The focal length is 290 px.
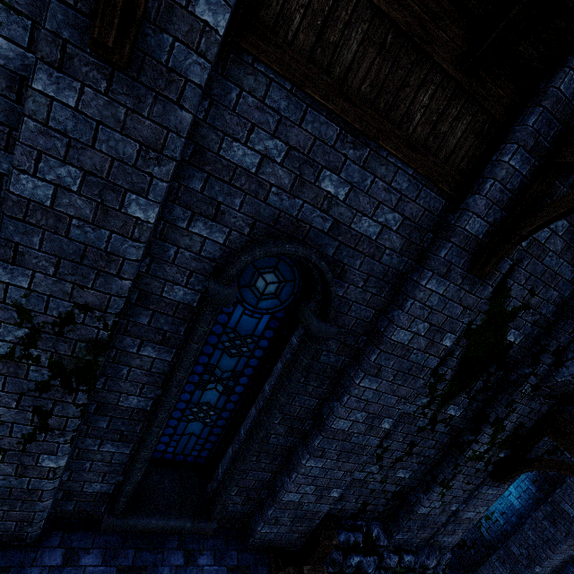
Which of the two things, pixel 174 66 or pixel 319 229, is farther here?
pixel 319 229

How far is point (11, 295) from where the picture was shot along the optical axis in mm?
2398

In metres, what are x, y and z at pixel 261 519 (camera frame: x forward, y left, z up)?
(4.47, 0.40, -3.62)

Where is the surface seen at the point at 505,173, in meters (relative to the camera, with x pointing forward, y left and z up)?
(2.99, -2.28, 1.18)

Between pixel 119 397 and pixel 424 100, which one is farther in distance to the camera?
pixel 119 397

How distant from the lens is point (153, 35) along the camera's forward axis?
77.5 inches

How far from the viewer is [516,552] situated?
8586mm

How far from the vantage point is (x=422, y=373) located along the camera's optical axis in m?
3.90

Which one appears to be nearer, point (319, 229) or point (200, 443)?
point (319, 229)

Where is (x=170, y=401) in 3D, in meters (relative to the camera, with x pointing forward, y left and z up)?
(3.18, 1.29, -1.27)

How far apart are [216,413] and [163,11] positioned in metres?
4.46

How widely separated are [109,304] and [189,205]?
1.16 metres

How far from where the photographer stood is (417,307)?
3.42 meters

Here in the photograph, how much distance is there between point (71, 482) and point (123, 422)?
1.14 meters

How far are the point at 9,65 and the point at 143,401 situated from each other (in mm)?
3267

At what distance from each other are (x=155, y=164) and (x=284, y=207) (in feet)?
3.97

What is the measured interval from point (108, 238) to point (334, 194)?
2134 millimetres

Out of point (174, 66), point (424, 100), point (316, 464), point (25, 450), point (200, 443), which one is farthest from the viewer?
point (200, 443)

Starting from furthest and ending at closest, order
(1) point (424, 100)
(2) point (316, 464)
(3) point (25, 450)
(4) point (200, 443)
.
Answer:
(4) point (200, 443)
(2) point (316, 464)
(3) point (25, 450)
(1) point (424, 100)

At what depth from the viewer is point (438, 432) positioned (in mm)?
5000

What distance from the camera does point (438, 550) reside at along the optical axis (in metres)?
6.06

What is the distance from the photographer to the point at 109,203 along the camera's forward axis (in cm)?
230

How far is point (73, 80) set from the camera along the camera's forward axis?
1.97 m
